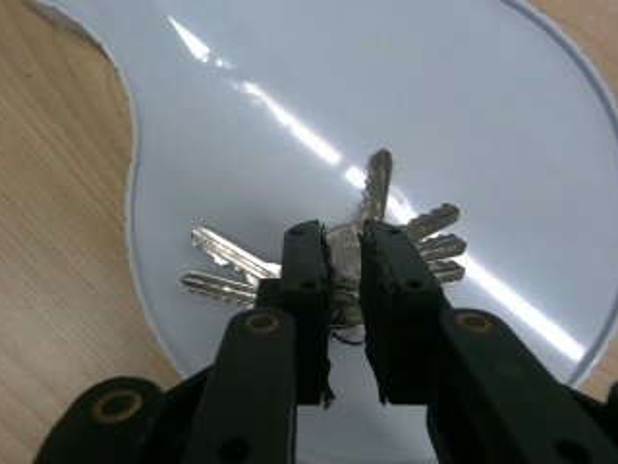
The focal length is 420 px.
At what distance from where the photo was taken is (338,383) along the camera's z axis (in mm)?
138

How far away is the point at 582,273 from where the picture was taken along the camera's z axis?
13.8cm

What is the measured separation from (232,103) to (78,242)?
0.077 meters

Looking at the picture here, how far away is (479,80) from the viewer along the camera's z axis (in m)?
0.140

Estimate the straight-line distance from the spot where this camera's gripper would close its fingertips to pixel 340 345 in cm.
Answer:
3.3

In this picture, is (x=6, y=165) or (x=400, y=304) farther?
(x=6, y=165)

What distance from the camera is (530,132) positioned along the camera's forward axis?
0.139m

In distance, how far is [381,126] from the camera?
0.463 feet

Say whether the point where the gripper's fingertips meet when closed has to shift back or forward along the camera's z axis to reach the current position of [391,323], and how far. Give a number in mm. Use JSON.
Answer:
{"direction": "back", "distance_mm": 35}

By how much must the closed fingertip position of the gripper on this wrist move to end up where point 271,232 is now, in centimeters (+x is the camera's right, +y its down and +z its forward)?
(-2.1, -0.6, 2.7)

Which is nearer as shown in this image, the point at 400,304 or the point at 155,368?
the point at 400,304

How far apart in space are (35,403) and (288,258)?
130mm

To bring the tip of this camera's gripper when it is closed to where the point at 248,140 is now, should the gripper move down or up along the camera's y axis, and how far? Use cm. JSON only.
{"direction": "up", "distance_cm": 3.7}

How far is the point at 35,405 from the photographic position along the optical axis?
15.4 cm

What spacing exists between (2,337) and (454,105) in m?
0.183

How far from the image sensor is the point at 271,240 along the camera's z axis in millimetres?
139

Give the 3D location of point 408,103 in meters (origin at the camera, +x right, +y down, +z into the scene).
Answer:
(0.033, -0.043, 0.141)

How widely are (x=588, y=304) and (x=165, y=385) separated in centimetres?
14.9

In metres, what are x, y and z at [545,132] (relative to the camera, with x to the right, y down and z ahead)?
(0.079, -0.033, 0.139)

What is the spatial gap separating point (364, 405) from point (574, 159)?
107 millimetres

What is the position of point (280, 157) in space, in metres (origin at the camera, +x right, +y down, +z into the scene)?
(-0.009, -0.025, 0.141)

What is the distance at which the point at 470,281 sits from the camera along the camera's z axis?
13.9 cm

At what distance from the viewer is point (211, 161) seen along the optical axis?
139 millimetres

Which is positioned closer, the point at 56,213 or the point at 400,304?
the point at 400,304

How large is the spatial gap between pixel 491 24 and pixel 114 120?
137mm
